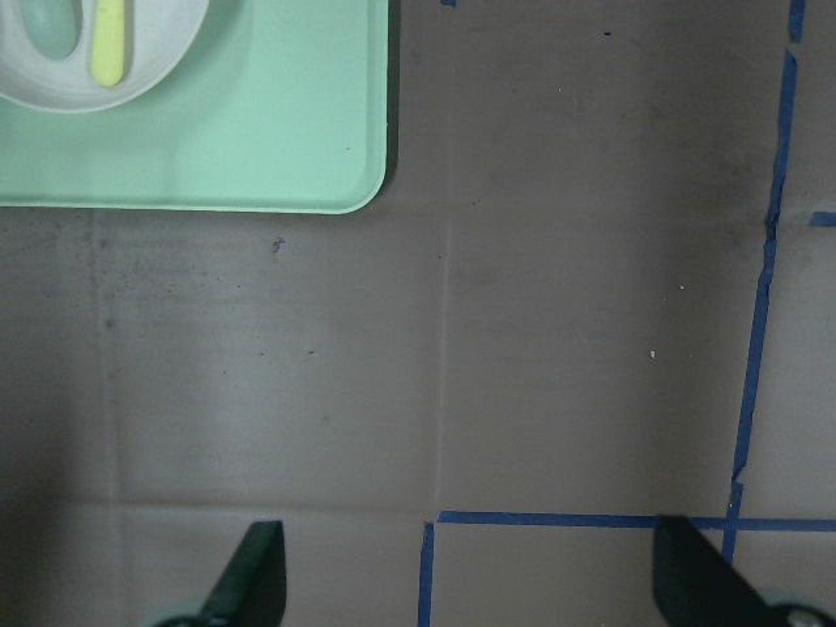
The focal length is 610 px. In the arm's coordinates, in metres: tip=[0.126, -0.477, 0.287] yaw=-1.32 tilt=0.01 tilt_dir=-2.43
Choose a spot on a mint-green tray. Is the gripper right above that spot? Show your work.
Mint-green tray: at (268, 118)
Going straight down, the gripper lands at: (438, 349)
Gap right in the image ≈ -0.114 m
Gap up in the image ≈ 0.165 m
Image right, in the arm's axes = (cos(yaw), sin(yaw)) = (cos(-1.32), sin(-1.32)) = (0.248, -0.969)
Image up, in the arm's axes = (-sin(yaw), cos(yaw)) = (0.969, 0.248)
Move = gap right · image right + gap up · image up = -0.114 · (0.248, -0.969) + 0.165 · (0.969, 0.248) = (0.132, 0.151) m
Target = tip + move = (0.126, -0.477) + (0.132, 0.151) = (0.258, -0.326) m
Length of the move = √(0.132² + 0.151²) = 0.201 m
Lined up (within 0.02 m)? 0.201 ≥ 0.02, so no
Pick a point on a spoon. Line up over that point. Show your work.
Spoon: at (50, 20)
Going straight down, the gripper lands at: (438, 349)
Gap right in the image ≈ -0.255 m
Gap up in the image ≈ 0.231 m
Image right, in the arm's axes = (cos(yaw), sin(yaw)) = (cos(-1.32), sin(-1.32)) = (0.248, -0.969)
Image up, in the arm's axes = (-sin(yaw), cos(yaw)) = (0.969, 0.248)
Move = gap right · image right + gap up · image up = -0.255 · (0.248, -0.969) + 0.231 · (0.969, 0.248) = (0.161, 0.304) m
Target = tip + move = (0.126, -0.477) + (0.161, 0.304) = (0.287, -0.173) m
Length of the move = √(0.161² + 0.304²) = 0.344 m
Lined up already (within 0.02 m)? 0.344 ≥ 0.02, so no
